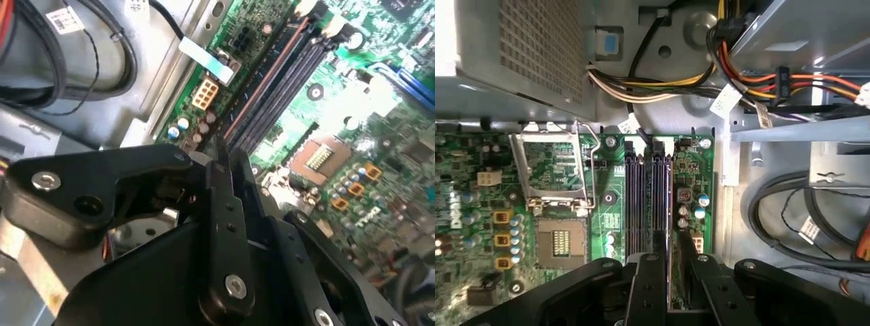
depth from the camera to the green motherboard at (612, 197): 20.8 cm
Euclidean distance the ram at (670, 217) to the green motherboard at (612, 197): 4.8 cm
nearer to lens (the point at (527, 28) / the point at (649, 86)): The point at (527, 28)
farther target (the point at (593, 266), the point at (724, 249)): The point at (724, 249)
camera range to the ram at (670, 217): 19.9 cm
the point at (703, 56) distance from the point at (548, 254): 19.9 cm
